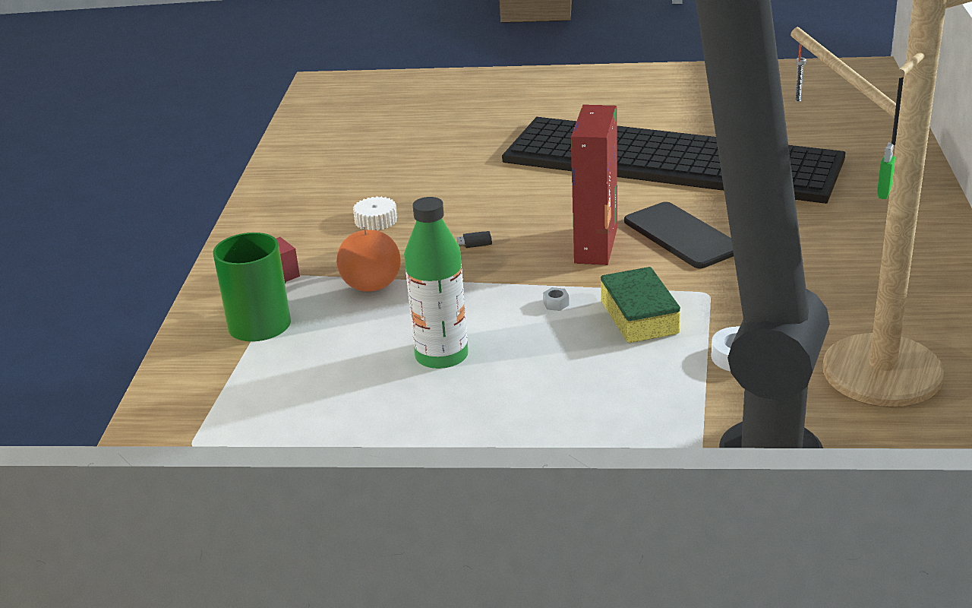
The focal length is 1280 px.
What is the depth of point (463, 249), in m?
1.542
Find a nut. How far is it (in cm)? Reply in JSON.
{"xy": [556, 299], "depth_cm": 140.8}
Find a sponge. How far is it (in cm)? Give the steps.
Pixel: (640, 305)
Edges: (607, 310), (673, 298)
Size in pixels = sqrt((673 - 607)**2 + (310 - 298)**2) = 67 px
True size ~ 7.3 cm
Distance from the camera = focal length * true size / size in pixels = 1280 * 7.3 / 67 = 139.5 cm
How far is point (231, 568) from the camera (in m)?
0.847
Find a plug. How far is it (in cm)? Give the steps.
Pixel: (886, 172)
Edges: (883, 198), (890, 143)
Size in pixels = sqrt((890 - 883)**2 + (198 - 143)**2) = 55 px
True size ~ 4.6 cm
Distance from the camera = focal length * true size / size in pixels = 1280 * 4.6 / 55 = 107.1 cm
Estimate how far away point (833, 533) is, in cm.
79.0
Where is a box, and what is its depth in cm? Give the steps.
Pixel: (594, 184)
Edges: (594, 105), (594, 264)
Size in pixels = 264 - 105 = 159 px
True size ~ 18.2 cm
Distance from the camera = focal length * true size / size in pixels = 1280 * 18.2 / 159 = 146.5 cm
